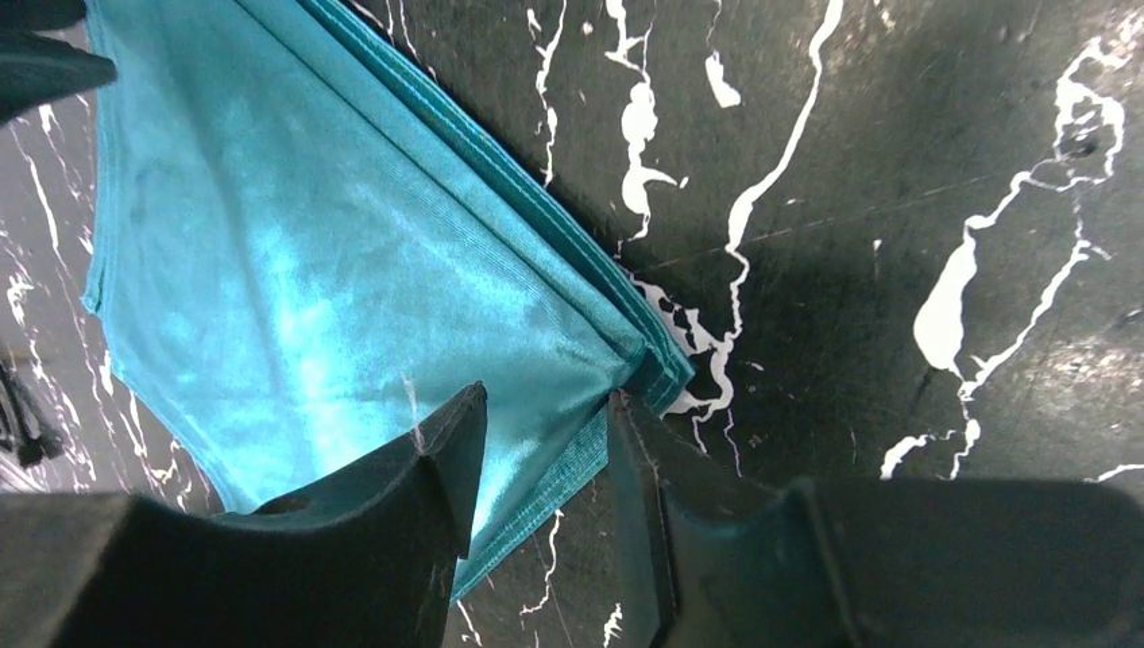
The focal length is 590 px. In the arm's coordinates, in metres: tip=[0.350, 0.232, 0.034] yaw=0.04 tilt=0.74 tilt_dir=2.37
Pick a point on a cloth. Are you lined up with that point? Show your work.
Cloth: at (343, 269)
Spot straight below the gripper: (571, 378)
Error right in the picture ≈ -0.091 m
Error up in the picture ≈ 0.018 m
Picture right, in the arm's axes = (cos(yaw), sin(yaw)) = (cos(0.04), sin(0.04)) = (0.999, 0.040)
Picture up, in the arm's axes = (-sin(yaw), cos(yaw)) = (-0.040, 0.999)
Move = error right × picture right + error up × picture up = -0.091 × (0.999, 0.040) + 0.018 × (-0.040, 0.999) = (-0.092, 0.014) m
Goal = tip + move = (0.350, 0.232) + (-0.092, 0.014) = (0.258, 0.246) m
Length of the move = √((-0.092)² + 0.014²) = 0.093 m
Lined up (within 0.02 m)? 0.093 ≥ 0.02, so no
